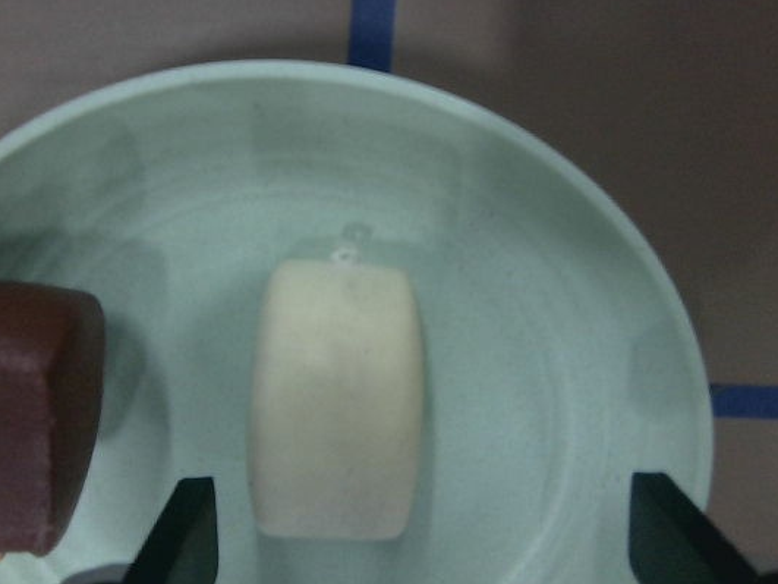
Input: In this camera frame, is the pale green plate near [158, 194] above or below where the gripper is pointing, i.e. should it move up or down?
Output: Needs to go up.
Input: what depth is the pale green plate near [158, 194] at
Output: Approximately 0.16m.
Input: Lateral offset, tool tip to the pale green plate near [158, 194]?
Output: Something like 0.06m left.
